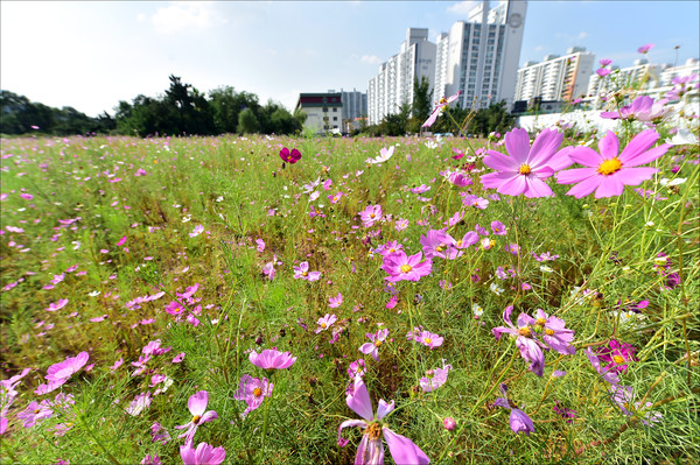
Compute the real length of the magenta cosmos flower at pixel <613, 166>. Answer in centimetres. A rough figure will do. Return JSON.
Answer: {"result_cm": 8}
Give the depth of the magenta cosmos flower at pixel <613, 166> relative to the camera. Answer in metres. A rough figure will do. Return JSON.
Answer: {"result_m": 0.21}
